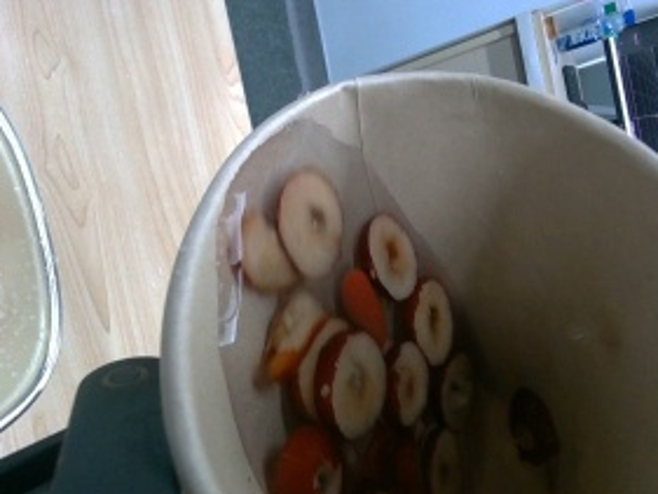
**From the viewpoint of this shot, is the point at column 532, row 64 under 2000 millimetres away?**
Yes

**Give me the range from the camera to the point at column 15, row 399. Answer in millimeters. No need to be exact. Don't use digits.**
One hundred ninety-two millimetres

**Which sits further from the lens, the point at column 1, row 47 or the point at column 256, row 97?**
The point at column 256, row 97

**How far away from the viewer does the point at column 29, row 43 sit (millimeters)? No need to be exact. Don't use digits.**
Three hundred forty-six millimetres

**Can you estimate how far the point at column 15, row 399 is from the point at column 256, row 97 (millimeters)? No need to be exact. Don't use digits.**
One thousand three hundred thirty-four millimetres

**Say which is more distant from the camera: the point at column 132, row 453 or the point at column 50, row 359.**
The point at column 50, row 359

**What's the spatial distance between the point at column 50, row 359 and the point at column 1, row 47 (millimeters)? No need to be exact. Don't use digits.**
Two hundred thirty-two millimetres

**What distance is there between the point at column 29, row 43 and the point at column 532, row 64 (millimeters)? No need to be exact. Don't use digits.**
One thousand two hundred twenty-one millimetres

